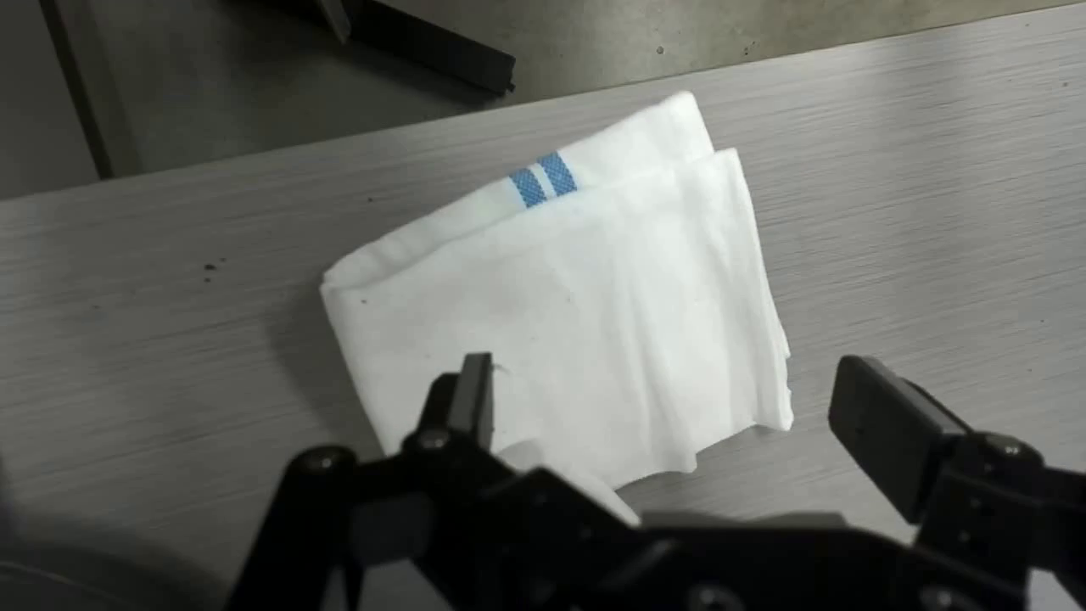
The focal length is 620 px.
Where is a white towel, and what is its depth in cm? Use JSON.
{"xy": [605, 287], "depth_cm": 28.4}
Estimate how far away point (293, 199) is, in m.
0.263
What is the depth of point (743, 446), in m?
0.323
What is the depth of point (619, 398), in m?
0.295
